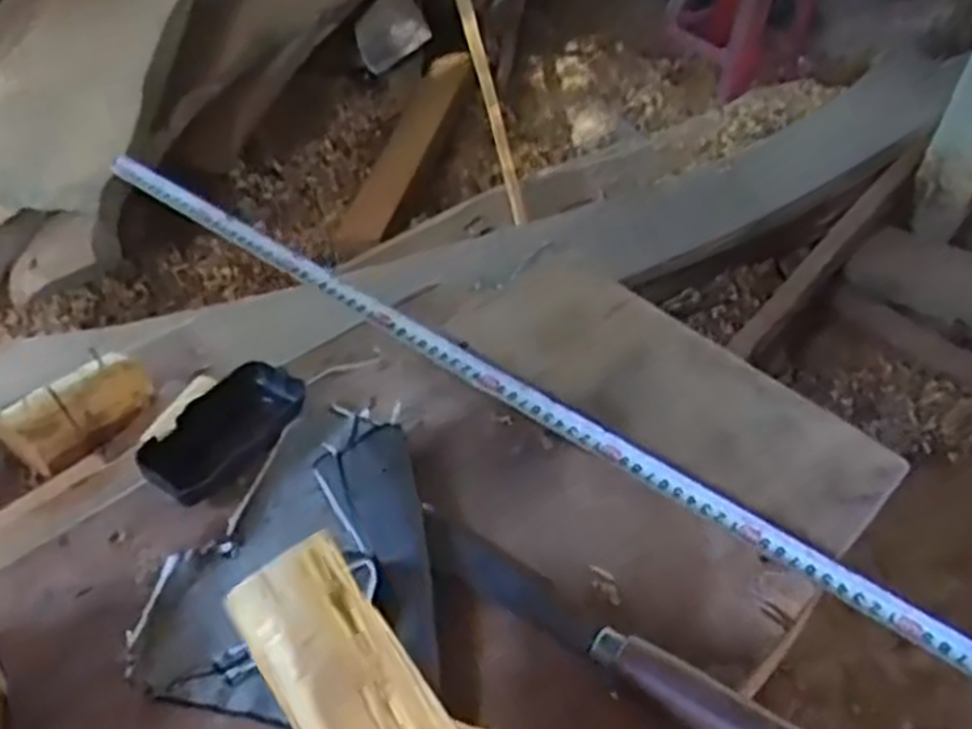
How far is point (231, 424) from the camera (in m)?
0.562
